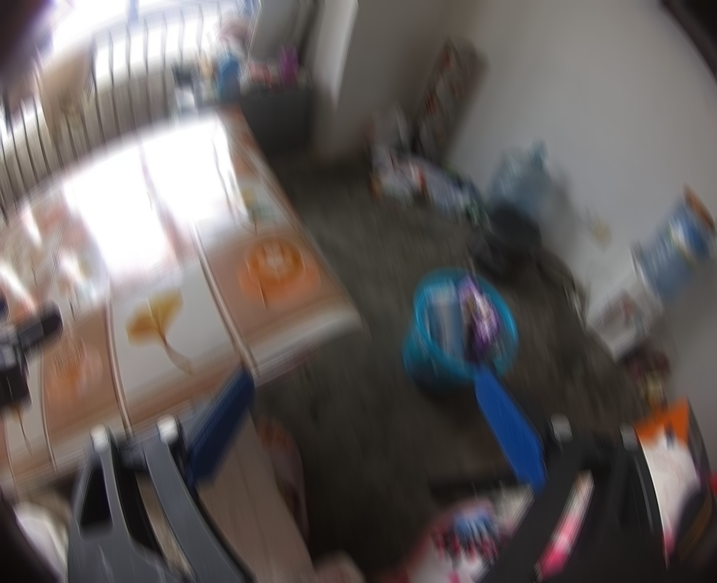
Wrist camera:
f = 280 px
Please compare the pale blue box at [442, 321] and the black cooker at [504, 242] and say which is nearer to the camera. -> pale blue box
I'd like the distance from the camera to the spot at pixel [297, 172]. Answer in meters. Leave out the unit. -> 1.148
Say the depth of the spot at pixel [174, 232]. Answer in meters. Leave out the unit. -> 0.204
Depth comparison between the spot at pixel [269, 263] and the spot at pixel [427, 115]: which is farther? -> spot at pixel [427, 115]
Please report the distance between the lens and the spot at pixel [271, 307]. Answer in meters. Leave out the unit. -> 0.177
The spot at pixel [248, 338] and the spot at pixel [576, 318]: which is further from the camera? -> spot at pixel [576, 318]
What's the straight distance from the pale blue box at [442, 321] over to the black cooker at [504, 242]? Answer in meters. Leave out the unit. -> 0.497
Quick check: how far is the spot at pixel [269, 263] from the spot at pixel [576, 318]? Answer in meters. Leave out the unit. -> 1.256
